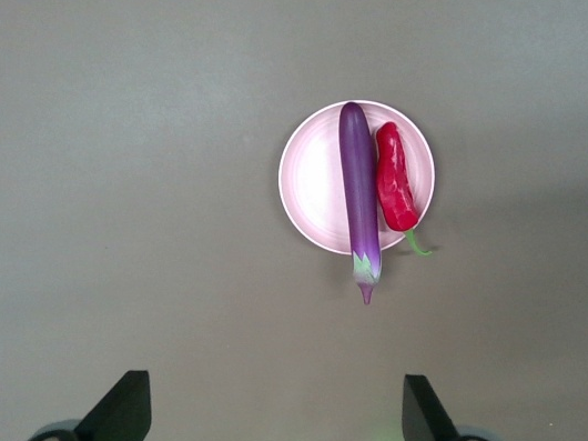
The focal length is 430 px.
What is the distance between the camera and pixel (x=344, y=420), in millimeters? It's 661 mm away.
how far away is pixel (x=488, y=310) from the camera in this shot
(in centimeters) About 59.9 cm from the camera.
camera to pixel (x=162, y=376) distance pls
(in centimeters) Approximately 67.2 cm.
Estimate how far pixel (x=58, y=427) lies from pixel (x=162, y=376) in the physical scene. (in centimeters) That's roughly 21.5 cm.
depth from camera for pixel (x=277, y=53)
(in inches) That's 21.6 in.
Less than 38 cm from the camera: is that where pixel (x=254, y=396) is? no
